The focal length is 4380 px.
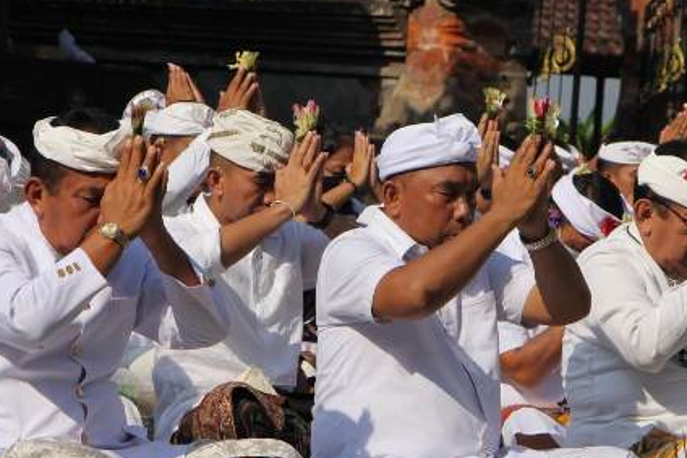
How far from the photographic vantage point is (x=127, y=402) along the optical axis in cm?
1680

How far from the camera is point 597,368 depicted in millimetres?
14917

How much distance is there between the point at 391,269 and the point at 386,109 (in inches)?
645

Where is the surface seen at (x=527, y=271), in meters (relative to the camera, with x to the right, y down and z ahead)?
(0.62, 0.14, 14.75)

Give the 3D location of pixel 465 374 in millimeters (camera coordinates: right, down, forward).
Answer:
(394, 469, 14071)

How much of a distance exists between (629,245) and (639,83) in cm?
2046

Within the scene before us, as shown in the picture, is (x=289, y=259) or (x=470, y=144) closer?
(x=470, y=144)

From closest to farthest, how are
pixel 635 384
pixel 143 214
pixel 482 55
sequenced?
pixel 143 214, pixel 635 384, pixel 482 55

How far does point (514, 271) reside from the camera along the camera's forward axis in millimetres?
14726

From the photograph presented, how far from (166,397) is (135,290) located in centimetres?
322

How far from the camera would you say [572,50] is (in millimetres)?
31773

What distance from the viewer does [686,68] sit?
31704mm

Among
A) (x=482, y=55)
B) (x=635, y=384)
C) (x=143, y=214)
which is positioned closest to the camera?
(x=143, y=214)

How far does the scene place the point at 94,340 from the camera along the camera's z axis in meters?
12.9

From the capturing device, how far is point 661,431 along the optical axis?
14768mm

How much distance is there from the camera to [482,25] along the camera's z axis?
94.7ft

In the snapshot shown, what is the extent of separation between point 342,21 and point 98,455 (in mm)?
18774

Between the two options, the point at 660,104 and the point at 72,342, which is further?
the point at 660,104

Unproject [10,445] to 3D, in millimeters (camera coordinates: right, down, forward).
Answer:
(-961, 627, 12636)

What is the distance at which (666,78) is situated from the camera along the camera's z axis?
3249cm

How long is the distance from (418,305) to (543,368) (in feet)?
13.7

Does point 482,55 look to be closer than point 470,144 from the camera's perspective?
No

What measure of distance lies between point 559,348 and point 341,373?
2.74 metres
